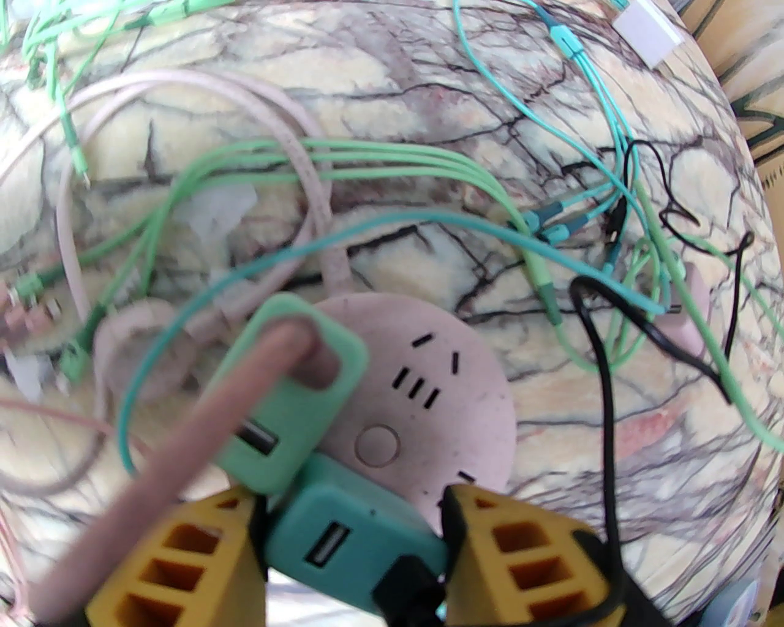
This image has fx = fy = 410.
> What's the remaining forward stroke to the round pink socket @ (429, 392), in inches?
1.6in along the approach axis.
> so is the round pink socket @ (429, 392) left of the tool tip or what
no
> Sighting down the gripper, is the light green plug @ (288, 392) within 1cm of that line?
no
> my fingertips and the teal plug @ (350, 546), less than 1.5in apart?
yes
